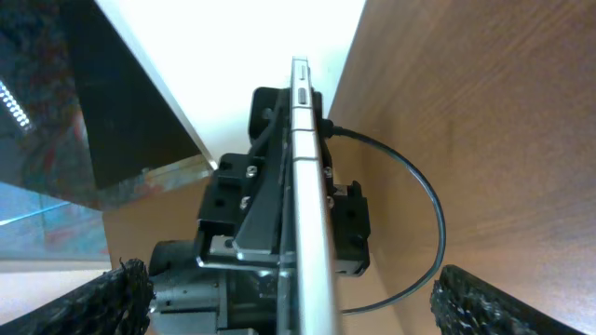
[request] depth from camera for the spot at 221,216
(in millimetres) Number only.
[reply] 182
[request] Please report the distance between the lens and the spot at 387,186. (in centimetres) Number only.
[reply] 65.4
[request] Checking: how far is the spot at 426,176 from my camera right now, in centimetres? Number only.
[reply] 49.7
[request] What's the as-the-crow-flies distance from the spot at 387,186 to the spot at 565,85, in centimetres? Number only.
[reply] 41.9
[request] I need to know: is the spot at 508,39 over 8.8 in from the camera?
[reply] yes
